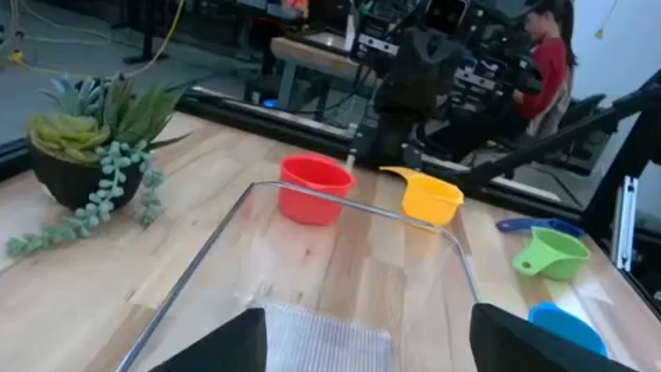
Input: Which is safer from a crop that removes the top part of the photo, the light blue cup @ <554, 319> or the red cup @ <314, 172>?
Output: the light blue cup
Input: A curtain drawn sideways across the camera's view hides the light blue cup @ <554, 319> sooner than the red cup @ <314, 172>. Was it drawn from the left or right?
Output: right
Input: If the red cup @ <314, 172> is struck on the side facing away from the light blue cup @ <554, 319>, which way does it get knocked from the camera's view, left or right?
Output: right
